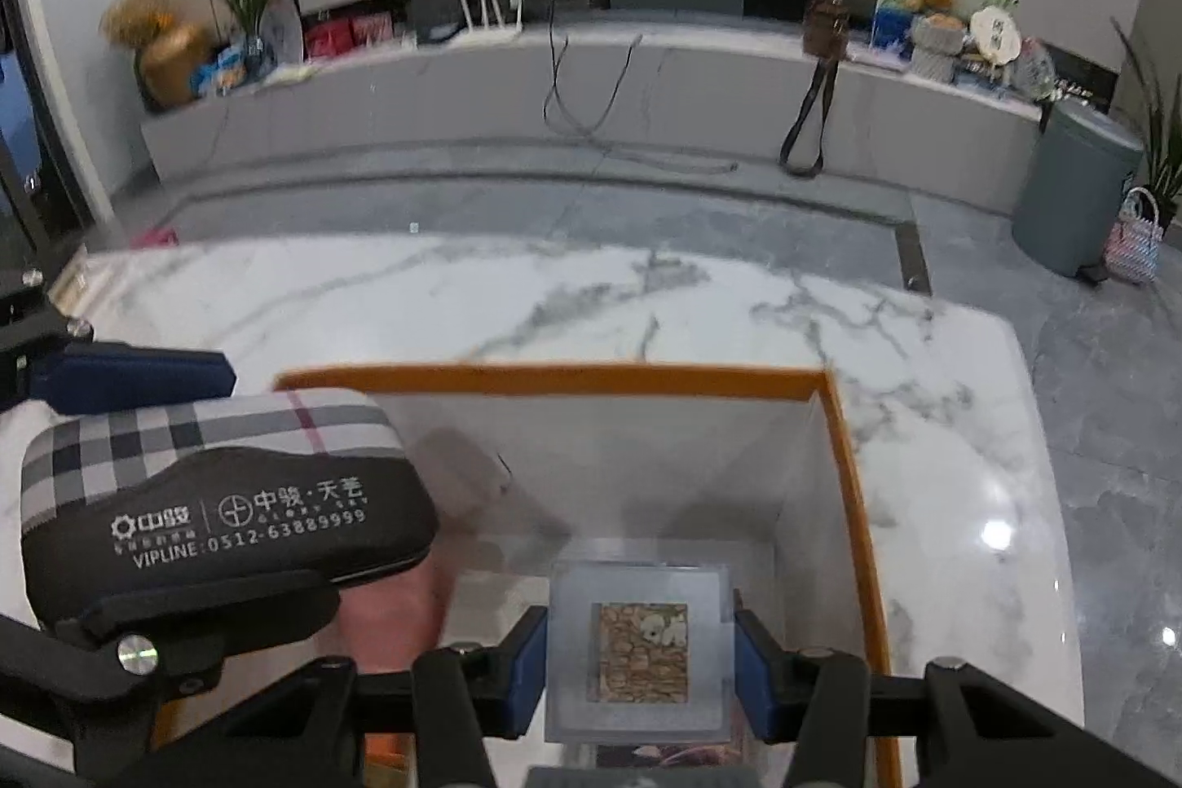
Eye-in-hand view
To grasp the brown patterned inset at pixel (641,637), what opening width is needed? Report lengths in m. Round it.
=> 0.02m.
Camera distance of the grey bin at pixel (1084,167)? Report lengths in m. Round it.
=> 0.95m.
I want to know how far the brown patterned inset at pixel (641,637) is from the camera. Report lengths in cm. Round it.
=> 13cm.
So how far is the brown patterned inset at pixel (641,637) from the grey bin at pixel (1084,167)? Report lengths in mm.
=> 1459mm.
